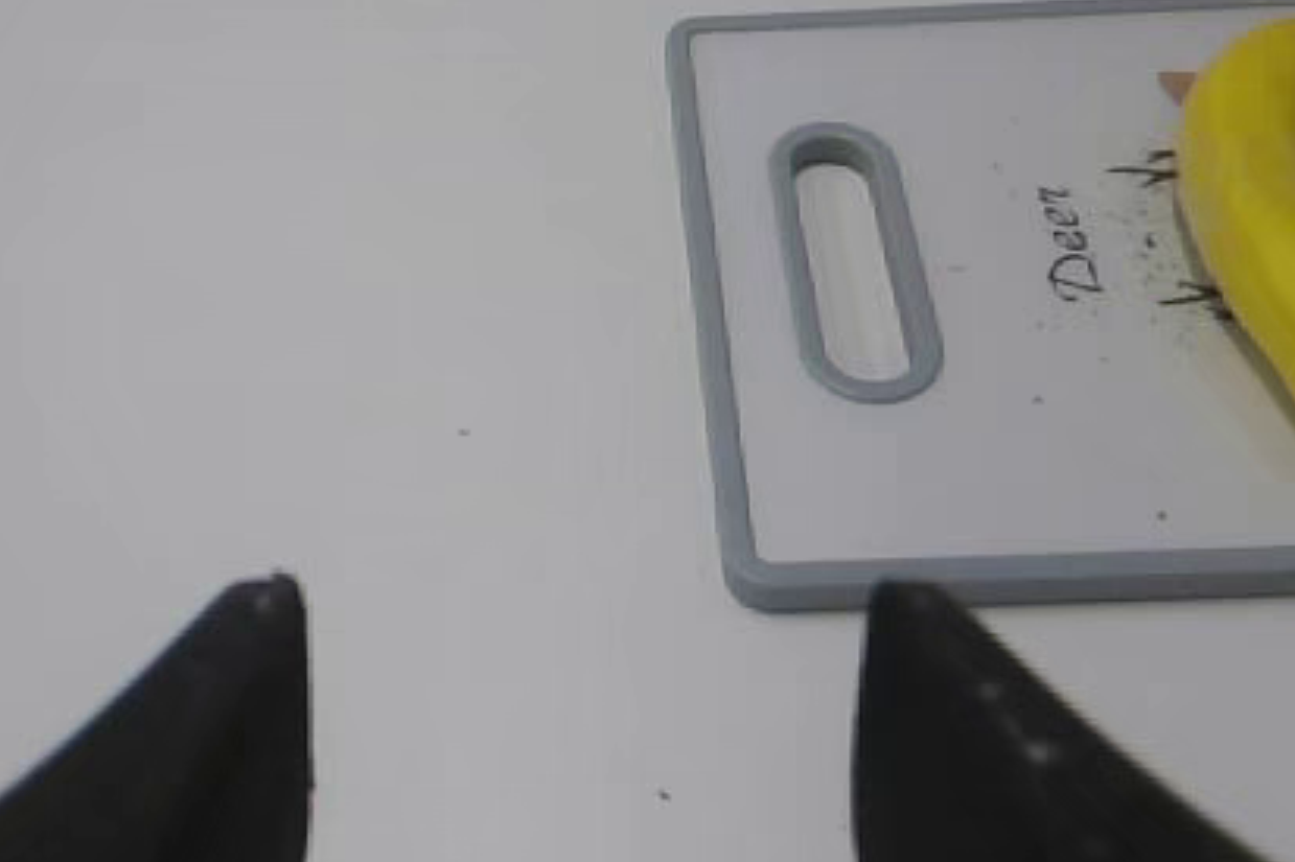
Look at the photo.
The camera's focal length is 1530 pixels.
- How wide is the handle at (807,145) where the fingers would close on it? No need to be exact.
- 4 centimeters
- How far back from the lens is the handle at (807,145)? No need to be exact.
- 49 centimeters
